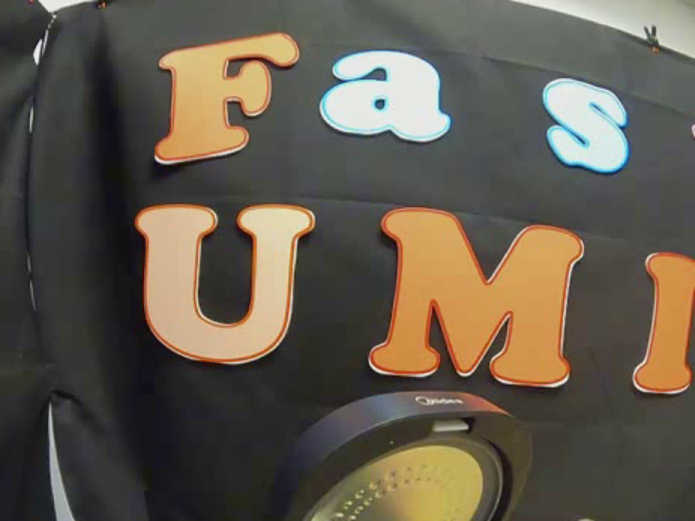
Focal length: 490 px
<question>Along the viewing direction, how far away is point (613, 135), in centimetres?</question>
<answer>About 86.3 centimetres</answer>
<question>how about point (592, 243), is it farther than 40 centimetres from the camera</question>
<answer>Yes</answer>
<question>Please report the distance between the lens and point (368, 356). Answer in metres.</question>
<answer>About 0.796 metres</answer>
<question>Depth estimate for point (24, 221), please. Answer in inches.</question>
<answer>About 32.7 inches</answer>
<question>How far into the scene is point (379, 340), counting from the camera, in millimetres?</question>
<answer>About 798 millimetres</answer>
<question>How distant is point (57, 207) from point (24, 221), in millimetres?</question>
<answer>About 79 millimetres</answer>
